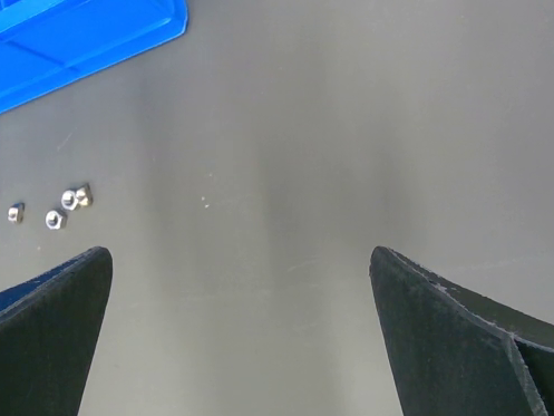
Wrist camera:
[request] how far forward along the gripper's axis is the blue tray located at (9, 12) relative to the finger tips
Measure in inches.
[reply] 5.0 in
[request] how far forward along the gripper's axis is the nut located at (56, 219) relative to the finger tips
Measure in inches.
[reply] 4.1 in
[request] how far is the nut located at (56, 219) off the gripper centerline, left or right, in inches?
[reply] left: 5.2 in
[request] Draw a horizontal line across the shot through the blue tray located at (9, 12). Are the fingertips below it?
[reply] yes
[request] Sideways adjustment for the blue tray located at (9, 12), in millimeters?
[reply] left: 114 mm
